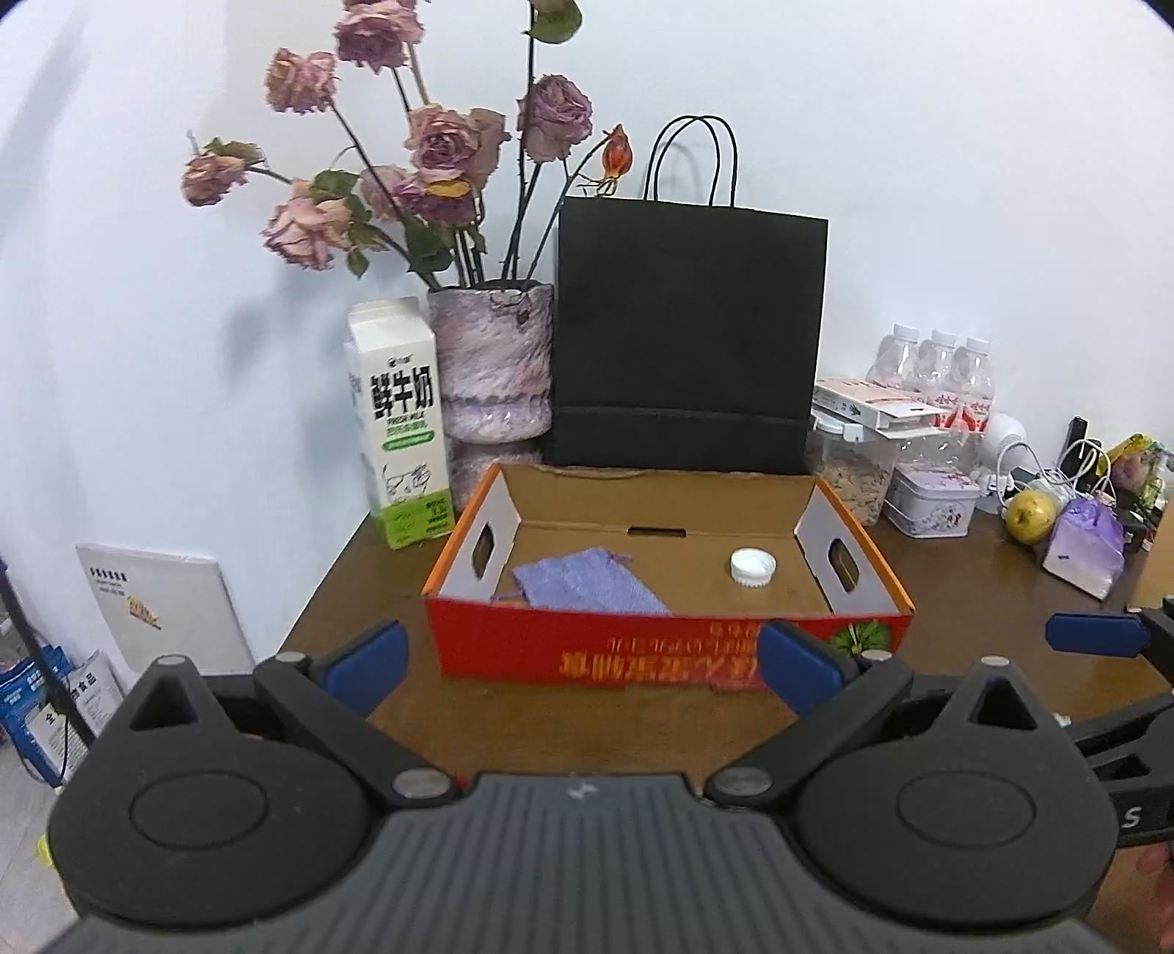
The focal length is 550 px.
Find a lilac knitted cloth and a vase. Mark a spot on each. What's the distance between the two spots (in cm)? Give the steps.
Lilac knitted cloth: at (593, 581), depth: about 46.2 cm
Vase: at (491, 332), depth: about 47.4 cm
Gap in the image plane: about 23.7 cm
Depth gap = 47.4 - 46.2 = 1.2 cm
Distance = sqrt(gap in the image plane^2 + depth gap^2) = sqrt(23.7^2 + 1.2^2) = 23.7 cm
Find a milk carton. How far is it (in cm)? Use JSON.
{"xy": [393, 346], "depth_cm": 44.6}
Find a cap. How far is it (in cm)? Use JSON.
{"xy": [752, 568], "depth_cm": 46.8}
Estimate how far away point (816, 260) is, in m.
0.443
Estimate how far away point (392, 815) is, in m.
0.051
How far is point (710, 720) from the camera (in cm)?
33.0
